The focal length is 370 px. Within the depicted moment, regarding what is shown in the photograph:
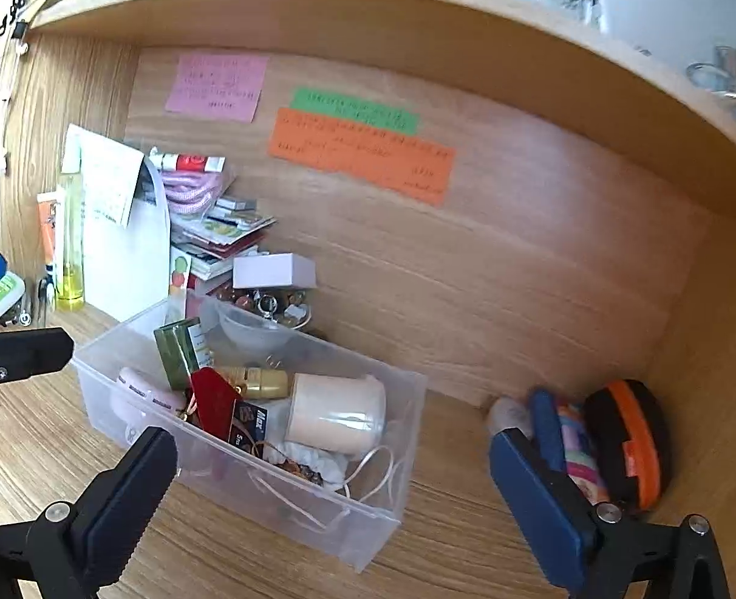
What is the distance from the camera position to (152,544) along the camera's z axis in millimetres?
178

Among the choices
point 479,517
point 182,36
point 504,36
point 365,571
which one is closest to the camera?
point 504,36

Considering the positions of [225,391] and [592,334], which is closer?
[225,391]

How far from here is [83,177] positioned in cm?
31.6

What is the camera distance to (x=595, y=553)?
52 millimetres

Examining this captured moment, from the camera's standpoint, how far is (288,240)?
44.3 centimetres

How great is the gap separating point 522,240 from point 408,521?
0.978 ft

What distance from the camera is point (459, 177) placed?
1.229 feet

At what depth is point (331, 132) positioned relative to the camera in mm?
390

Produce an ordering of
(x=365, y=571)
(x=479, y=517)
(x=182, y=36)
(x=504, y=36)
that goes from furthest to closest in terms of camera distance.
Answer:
1. (x=182, y=36)
2. (x=479, y=517)
3. (x=365, y=571)
4. (x=504, y=36)

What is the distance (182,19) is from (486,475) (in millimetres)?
548

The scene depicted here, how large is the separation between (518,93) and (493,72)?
0.04 m

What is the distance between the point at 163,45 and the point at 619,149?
57.4 cm

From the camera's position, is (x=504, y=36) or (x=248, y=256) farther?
(x=248, y=256)

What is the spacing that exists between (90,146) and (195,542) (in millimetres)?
392

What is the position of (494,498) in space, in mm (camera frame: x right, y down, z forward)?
(128, 189, 314)

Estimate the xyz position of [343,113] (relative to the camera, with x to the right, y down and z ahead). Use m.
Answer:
(-0.023, -0.206, 0.379)

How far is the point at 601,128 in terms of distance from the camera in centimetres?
26.8

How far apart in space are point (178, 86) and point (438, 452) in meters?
0.56

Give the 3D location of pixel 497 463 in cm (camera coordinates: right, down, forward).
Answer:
(3.9, 4.7, 9.8)

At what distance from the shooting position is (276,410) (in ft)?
0.95

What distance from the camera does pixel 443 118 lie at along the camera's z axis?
0.36m

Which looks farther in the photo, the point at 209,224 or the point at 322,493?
the point at 209,224
